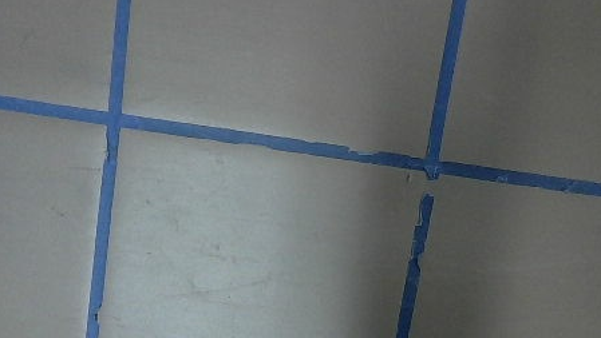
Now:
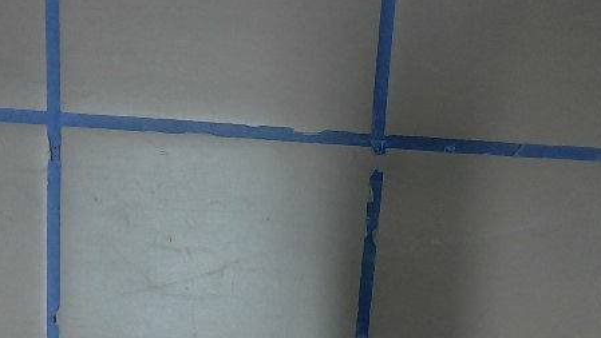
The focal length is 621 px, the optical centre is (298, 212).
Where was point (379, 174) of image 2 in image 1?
[430, 198]
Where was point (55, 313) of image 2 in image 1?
[97, 310]
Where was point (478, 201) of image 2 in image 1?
[525, 232]
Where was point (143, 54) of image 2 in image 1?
[208, 63]
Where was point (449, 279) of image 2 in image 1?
[490, 308]
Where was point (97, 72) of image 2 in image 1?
[160, 78]
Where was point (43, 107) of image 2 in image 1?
[105, 107]
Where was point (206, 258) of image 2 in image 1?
[251, 268]
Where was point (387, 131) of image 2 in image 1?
[441, 157]
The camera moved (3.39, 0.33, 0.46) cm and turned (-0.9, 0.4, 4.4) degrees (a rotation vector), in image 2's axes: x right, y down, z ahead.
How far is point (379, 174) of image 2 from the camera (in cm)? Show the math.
Match in image 1: (430, 198)
Lens distortion: small
With the camera's turn undone = (430, 198) rotated by (0.9, -0.4, -4.4) degrees = (424, 178)
Disparity in x = 424 - 379 = 45 px
Pixels from centre = 424 - 298 = 126 px
Depth = (focal length * move right - pixels from centre * move ahead) / disparity = (621 * 3.39 - 126 * 0.46) / 45 = (2105.19 - 57.96) / 45 = 2047.23 / 45 = 45.5 cm
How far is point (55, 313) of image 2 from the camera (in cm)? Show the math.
Match in image 1: (97, 310)
Lens distortion: small
With the camera's turn undone = (97, 310) rotated by (0.9, -0.4, -4.4) degrees = (100, 316)
Disparity in x = 100 - 55 = 45 px
Pixels from centre = 100 - 298 = -198 px
Depth = (focal length * move right - pixels from centre * move ahead) / disparity = (621 * 3.39 - (-198) * 0.46) / 45 = (2105.19 - (-91.08)) / 45 = 2196.27 / 45 = 48.8 cm
